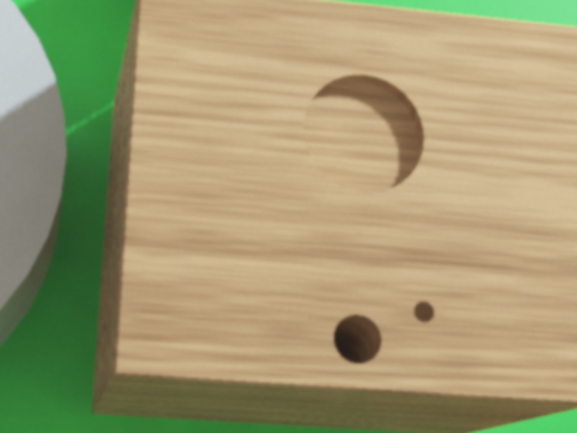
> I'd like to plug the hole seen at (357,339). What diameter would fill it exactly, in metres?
0.010 m
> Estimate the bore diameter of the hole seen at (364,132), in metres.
0.026 m
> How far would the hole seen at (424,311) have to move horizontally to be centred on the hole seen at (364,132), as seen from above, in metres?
0.039 m
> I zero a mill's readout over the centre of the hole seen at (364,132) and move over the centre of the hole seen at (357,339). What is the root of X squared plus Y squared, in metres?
0.043 m
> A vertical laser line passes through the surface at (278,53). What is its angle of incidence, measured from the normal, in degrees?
0°
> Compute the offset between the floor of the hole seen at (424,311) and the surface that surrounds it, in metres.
0.004 m
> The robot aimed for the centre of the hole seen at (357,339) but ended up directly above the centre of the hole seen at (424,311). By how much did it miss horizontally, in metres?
0.015 m
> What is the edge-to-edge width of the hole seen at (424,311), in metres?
0.004 m
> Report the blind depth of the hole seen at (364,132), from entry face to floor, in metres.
0.004 m
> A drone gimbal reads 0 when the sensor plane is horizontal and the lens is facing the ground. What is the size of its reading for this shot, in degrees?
19°
